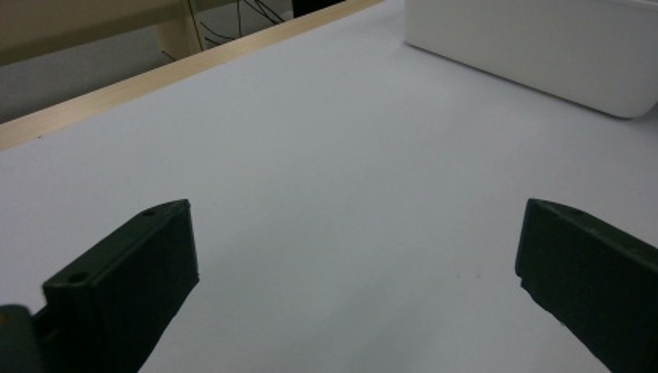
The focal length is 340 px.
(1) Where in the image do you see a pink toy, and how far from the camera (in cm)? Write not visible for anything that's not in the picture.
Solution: not visible
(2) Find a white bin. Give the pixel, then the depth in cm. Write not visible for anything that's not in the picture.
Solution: 543,47, 31.3 cm
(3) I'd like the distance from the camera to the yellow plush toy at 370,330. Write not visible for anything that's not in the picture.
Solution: not visible
